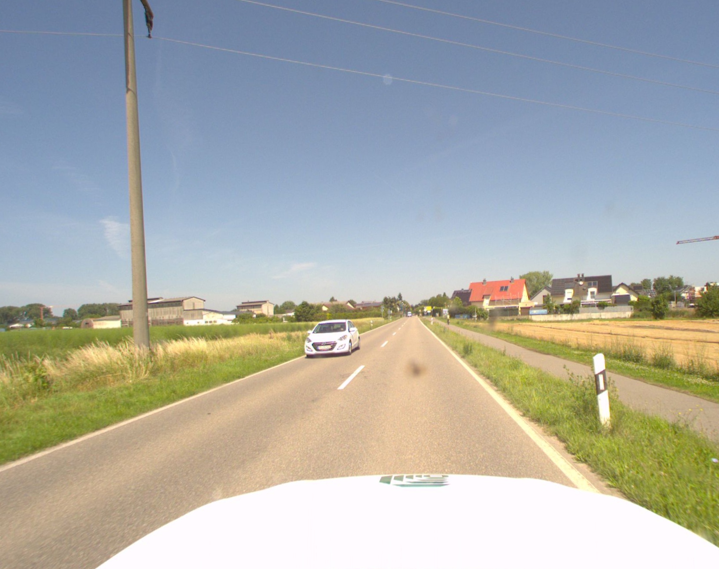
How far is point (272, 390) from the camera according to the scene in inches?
364

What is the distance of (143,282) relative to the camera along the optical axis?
12.9 m

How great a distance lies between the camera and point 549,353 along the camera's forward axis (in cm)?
1852

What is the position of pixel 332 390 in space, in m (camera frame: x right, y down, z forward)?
(-0.51, 2.12, 8.59)

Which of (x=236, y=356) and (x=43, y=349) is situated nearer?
(x=43, y=349)

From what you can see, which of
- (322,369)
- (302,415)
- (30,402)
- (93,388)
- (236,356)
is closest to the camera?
(302,415)

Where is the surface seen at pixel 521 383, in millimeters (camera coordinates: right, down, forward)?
(3192, 1908, 7892)

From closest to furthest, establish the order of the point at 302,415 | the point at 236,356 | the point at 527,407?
the point at 527,407
the point at 302,415
the point at 236,356

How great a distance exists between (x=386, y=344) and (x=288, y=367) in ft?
30.6

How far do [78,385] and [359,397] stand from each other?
7.38 metres

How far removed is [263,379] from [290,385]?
1764 mm

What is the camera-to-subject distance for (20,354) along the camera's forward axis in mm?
14313

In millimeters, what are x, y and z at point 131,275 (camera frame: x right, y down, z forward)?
(-6273, -196, 12761)

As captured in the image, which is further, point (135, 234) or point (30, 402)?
point (135, 234)

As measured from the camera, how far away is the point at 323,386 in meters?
9.20

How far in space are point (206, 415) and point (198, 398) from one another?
6.69 feet

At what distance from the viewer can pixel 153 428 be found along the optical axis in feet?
21.3

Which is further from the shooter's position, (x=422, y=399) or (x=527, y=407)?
(x=422, y=399)

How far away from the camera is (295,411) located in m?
6.93

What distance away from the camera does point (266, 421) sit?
20.9 feet

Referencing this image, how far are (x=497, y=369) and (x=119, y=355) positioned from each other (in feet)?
33.7

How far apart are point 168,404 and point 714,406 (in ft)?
34.7

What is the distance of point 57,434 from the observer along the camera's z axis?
20.6 ft
